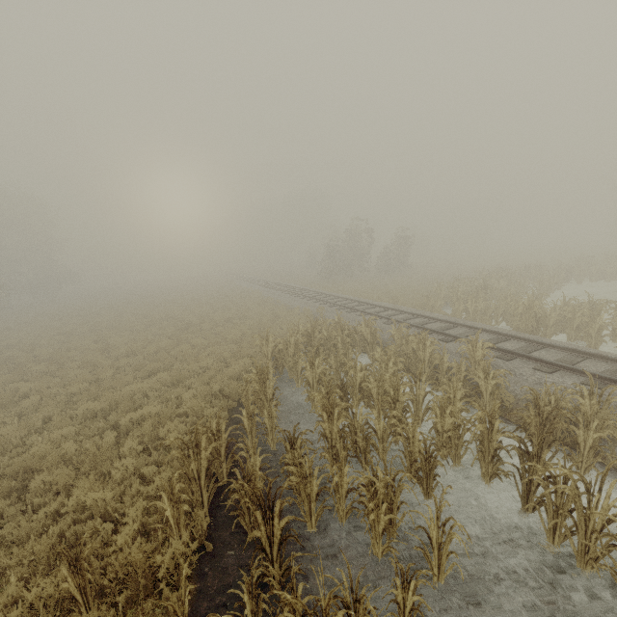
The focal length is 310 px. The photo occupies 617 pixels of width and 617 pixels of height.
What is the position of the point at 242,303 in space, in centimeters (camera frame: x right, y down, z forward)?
(-590, -47, 2758)

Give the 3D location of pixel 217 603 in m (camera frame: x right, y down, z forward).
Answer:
(-1.35, 4.39, 4.58)

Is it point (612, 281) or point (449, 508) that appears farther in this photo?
point (612, 281)

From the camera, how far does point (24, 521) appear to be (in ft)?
19.3

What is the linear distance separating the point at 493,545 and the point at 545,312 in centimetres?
1151

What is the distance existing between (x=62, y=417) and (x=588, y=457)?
1356cm

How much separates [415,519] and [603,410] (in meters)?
4.65

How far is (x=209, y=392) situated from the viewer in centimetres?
1053

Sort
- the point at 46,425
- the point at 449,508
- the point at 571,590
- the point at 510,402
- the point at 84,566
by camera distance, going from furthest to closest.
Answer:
1. the point at 46,425
2. the point at 510,402
3. the point at 449,508
4. the point at 571,590
5. the point at 84,566

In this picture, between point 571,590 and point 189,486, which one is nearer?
point 571,590

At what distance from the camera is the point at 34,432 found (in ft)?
31.0

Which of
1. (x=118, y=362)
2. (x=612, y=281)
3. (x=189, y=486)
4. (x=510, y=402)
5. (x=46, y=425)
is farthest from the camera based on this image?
(x=612, y=281)

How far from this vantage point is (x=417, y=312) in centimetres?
1806

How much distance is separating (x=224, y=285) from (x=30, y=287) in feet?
83.1

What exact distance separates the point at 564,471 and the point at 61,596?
748 cm

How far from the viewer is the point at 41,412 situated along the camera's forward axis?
10.3 metres

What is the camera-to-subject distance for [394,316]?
17.1 meters

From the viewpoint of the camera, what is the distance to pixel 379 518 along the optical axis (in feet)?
15.9

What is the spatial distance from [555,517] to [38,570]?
8.52 meters
